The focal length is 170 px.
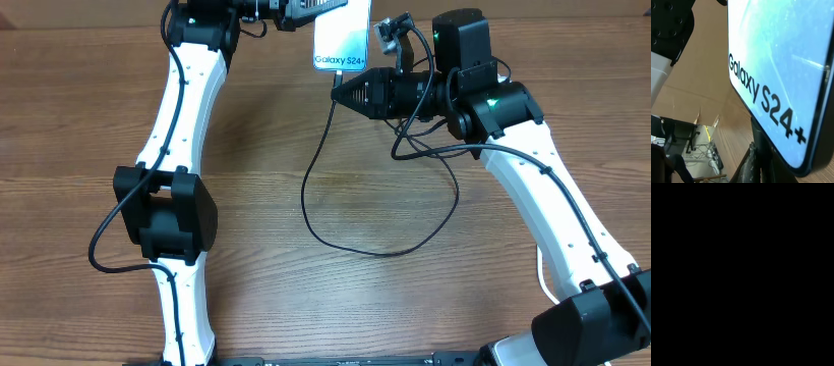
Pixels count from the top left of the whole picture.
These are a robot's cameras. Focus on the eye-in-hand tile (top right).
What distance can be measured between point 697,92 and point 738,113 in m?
0.253

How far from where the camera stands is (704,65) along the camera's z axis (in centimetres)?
87.5

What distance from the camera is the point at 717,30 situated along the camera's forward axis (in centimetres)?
83.0

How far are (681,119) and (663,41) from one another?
814mm

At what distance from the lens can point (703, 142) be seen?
3.700 meters

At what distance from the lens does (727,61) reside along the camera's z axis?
89.6cm

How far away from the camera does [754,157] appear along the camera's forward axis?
3.04 inches

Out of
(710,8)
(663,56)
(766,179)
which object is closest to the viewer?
(766,179)

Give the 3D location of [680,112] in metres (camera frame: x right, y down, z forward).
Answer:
(-0.310, 0.104, 0.933)

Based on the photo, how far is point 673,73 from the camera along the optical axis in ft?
2.802

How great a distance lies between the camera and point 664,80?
0.719ft

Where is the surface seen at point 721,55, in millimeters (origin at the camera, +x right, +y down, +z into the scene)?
(-100, -177, 878)

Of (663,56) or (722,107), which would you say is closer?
(663,56)

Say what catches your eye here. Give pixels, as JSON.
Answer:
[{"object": "phone", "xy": [781, 61]}]

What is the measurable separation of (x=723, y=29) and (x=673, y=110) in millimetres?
470

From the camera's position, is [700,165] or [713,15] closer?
[713,15]

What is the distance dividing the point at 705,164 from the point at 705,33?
2.950 metres

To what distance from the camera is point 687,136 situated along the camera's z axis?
373.1 cm
